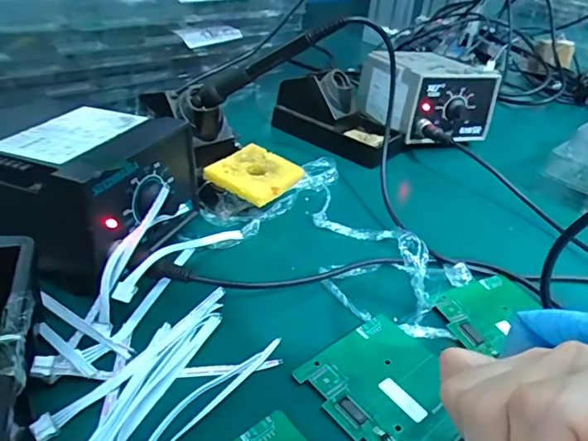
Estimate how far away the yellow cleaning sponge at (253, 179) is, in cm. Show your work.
Edge pixels: (203, 176), (304, 171)
True size ≈ 8.9 cm
Size in the image = sqrt((304 - 203)^2 + (176 - 171)^2) = 101 px
Focal length ≈ 480 px
Depth = focal length * true size / size in the image = 480 * 8.9 / 101 = 42.3 cm
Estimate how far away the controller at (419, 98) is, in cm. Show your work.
Edge pixels: (356, 97), (497, 97)
True size ≈ 18.1 cm
Size in the image = 497 - 356 = 141 px
Depth = focal length * true size / size in the image = 480 * 18.1 / 141 = 61.6 cm
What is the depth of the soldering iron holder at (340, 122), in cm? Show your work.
Edge pixels: (279, 89), (403, 143)
True size ≈ 16.1 cm
Size in the image = sqrt((403 - 279)^2 + (143 - 89)^2) = 135 px
Depth = focal length * true size / size in the image = 480 * 16.1 / 135 = 57.2 cm
